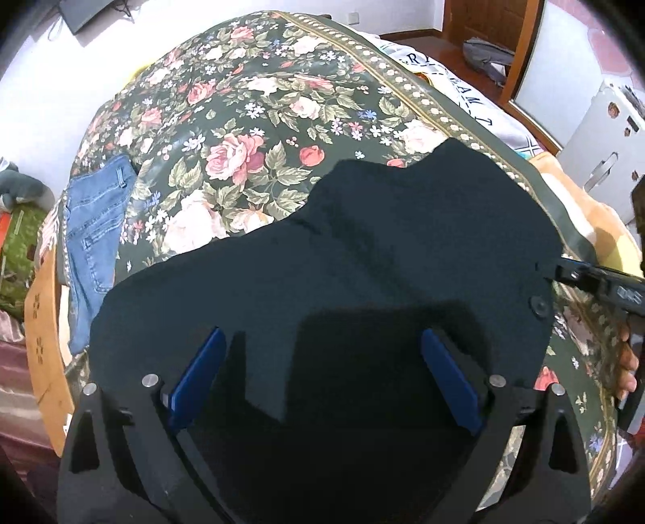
Pixel (449, 363) is at a depth of 7.8 centimetres.
Along the camera's viewing axis, pixel (375, 61) is 28.0 centimetres out.
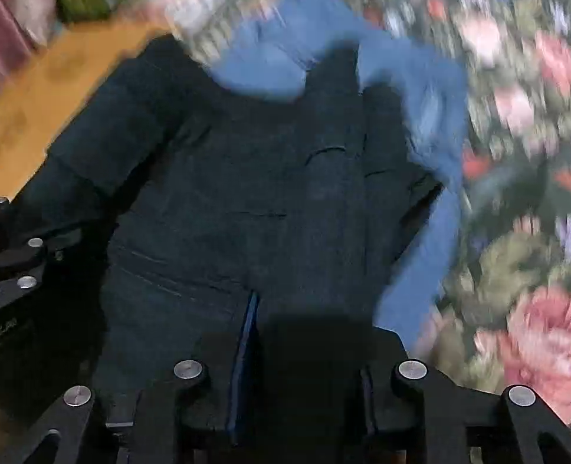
Pixel (544, 318) is at a depth of 11.1 centimetres.
Along the camera's viewing axis, pixel (439, 54) is 23.3 centimetres out.
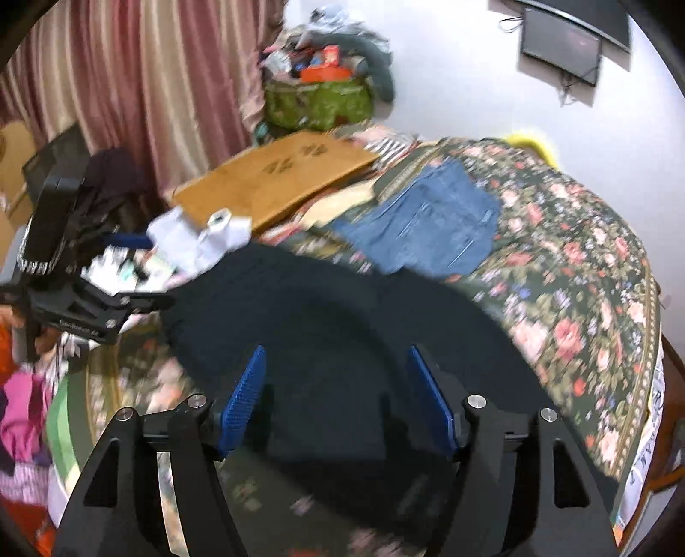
Pixel (252, 161) is at a depth of 67.9 centimetres.
Along the camera's viewing axis, pixel (340, 462) is 12.8 centimetres out.
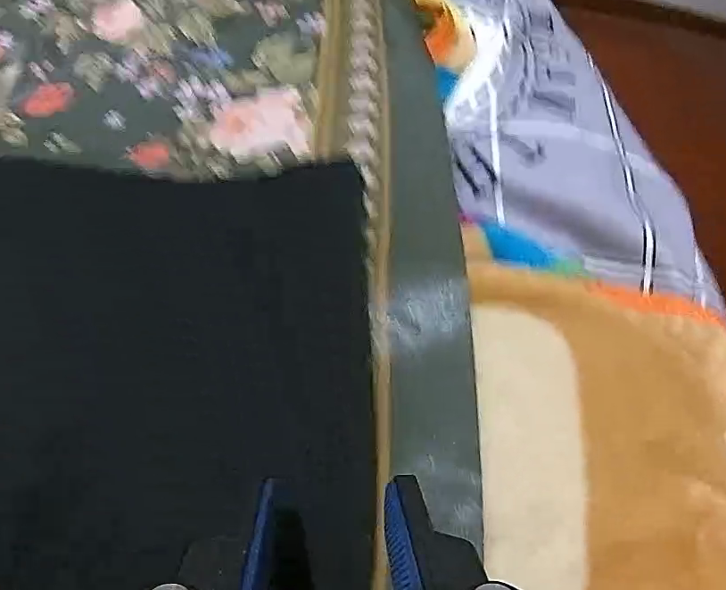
Pixel (68, 553) is at a depth of 12.6 centimetres.
Along the camera's viewing axis, pixel (118, 314) is 17.3 centimetres out.
